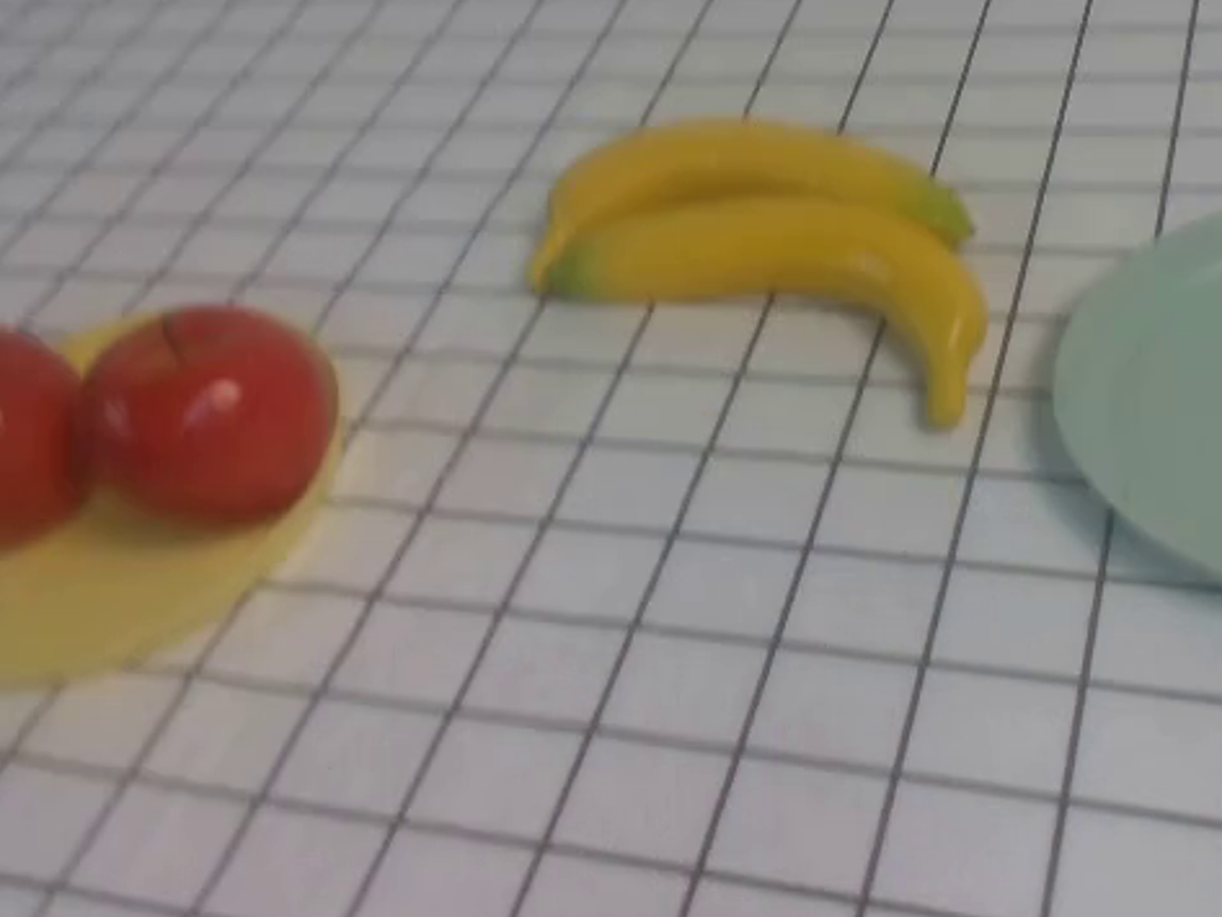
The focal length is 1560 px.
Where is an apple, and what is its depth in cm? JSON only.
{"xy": [207, 417], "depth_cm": 51.9}
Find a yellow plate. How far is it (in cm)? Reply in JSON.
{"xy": [114, 585], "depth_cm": 54.1}
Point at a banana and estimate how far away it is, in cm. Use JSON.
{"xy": [768, 244], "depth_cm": 58.2}
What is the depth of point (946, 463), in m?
0.525
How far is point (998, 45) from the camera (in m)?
0.707
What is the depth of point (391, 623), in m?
0.519
